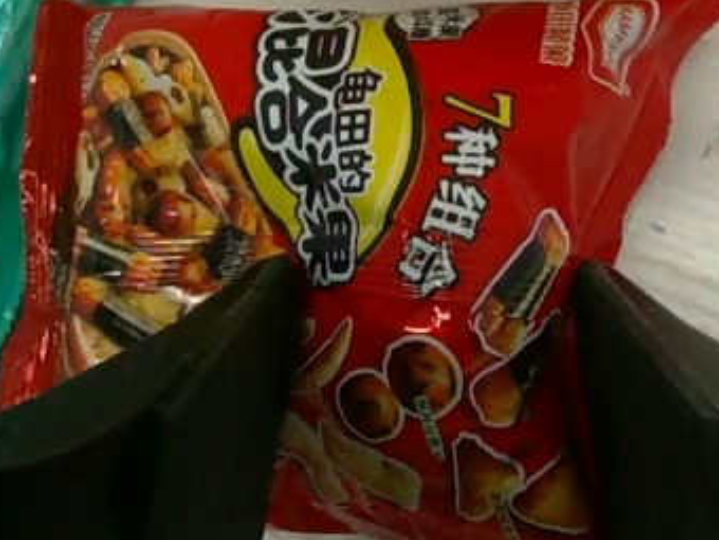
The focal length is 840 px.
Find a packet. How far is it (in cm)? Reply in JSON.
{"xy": [436, 157], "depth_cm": 13.0}
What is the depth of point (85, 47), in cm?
15.8
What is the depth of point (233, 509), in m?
0.107
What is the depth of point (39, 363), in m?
0.155
